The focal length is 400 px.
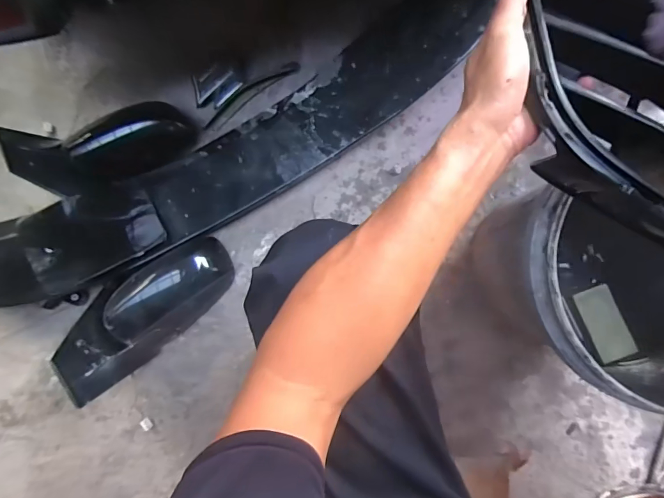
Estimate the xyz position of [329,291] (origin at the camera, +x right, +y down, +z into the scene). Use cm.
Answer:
(-0.1, 3.0, 28.4)

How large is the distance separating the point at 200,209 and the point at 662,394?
0.736 m

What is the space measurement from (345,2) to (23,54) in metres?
0.713

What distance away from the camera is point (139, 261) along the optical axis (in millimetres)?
716

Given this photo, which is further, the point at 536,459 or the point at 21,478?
the point at 21,478

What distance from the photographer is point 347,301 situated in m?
0.283

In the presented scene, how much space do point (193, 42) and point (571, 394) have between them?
1000 millimetres

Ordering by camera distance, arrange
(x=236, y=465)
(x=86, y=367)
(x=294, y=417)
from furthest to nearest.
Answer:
(x=86, y=367)
(x=294, y=417)
(x=236, y=465)

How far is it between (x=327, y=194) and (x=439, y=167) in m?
0.513

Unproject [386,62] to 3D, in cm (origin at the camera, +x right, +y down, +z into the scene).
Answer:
(10.2, -34.4, 71.6)

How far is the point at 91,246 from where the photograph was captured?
2.845ft

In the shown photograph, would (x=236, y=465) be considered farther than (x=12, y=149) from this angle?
No

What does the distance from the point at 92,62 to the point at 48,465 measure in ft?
2.766

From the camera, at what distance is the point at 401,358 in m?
0.390

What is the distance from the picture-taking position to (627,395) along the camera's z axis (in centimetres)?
38.0

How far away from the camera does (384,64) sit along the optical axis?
0.717m

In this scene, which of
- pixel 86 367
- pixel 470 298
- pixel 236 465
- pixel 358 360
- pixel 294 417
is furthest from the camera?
pixel 470 298

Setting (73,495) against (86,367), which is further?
(73,495)

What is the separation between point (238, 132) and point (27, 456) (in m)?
0.752

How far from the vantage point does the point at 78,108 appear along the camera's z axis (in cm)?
90.9

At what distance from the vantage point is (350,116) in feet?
2.427

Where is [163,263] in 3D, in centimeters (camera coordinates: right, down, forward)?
(-30.5, 2.6, 73.9)

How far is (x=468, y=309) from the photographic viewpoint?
2.497ft
